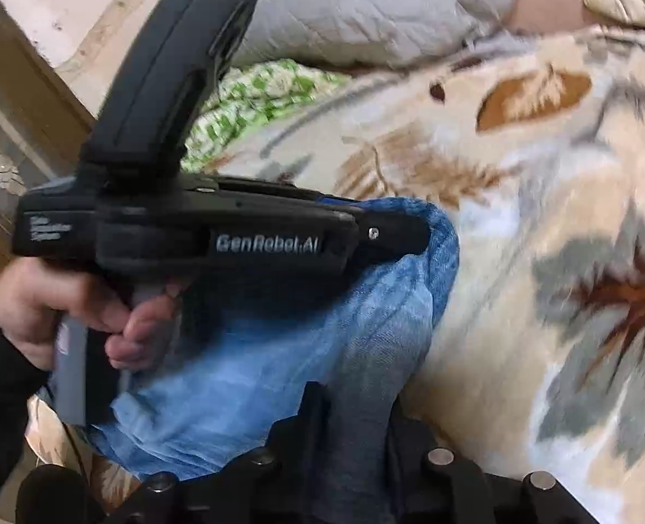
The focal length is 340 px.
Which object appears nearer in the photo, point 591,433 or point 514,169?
point 591,433

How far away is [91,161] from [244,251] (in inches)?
2.33

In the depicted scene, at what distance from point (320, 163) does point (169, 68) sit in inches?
10.42

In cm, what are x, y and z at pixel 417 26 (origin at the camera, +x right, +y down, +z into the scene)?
(11.4, -31.3, 35.2)

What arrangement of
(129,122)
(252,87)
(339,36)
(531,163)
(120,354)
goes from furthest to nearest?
(252,87) > (339,36) > (531,163) > (120,354) > (129,122)

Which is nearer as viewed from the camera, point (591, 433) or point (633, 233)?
point (591, 433)

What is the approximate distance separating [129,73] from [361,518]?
16.0 cm

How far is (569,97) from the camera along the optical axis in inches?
9.43

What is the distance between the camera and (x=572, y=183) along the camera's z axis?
14.0 cm

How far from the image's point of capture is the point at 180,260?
89mm

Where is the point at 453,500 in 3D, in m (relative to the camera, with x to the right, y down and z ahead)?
(0.027, 0.050, 0.055)

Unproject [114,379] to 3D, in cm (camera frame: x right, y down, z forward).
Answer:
(-10.1, 5.2, 13.2)

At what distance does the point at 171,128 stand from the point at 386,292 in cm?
10.6

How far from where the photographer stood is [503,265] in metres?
0.164

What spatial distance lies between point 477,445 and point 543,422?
0.030 meters

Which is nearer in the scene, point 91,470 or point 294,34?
point 91,470

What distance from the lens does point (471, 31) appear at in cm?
34.7

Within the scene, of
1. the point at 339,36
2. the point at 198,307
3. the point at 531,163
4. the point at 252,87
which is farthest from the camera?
the point at 252,87

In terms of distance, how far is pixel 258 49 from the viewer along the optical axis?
50.1 cm

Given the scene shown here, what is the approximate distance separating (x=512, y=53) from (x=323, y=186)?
319mm

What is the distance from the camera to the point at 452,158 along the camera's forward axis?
254 mm

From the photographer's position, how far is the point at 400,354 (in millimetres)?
126

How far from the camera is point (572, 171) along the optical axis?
0.469 feet
